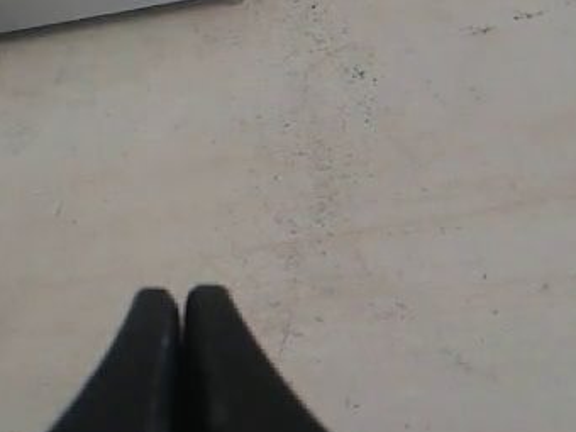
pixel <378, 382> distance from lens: 24.5 cm
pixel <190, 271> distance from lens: 27.0 cm
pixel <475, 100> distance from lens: 28.6 cm
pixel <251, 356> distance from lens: 9.8 cm
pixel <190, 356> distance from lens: 9.8 cm
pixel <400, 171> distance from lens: 27.6 cm
